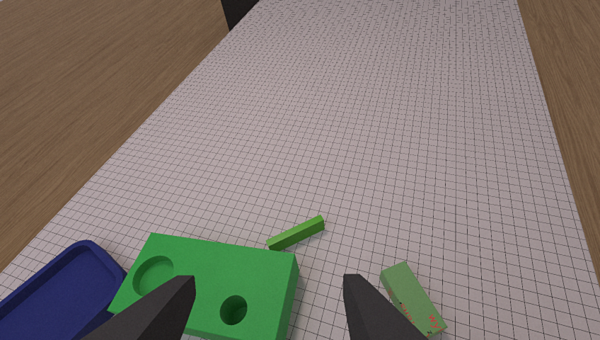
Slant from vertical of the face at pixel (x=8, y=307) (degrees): 2 deg
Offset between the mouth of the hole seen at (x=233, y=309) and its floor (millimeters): 37 mm
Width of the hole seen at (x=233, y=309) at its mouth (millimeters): 25 mm
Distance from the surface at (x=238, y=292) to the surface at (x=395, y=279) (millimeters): 148 mm
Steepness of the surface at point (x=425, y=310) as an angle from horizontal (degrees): 0 deg
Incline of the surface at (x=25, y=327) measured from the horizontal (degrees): 0 deg
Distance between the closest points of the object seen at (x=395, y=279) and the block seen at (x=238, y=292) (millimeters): 83 mm
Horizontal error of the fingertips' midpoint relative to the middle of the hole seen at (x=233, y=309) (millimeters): 74 mm
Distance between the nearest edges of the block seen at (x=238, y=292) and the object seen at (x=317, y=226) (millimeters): 13 mm
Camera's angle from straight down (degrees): 40 deg
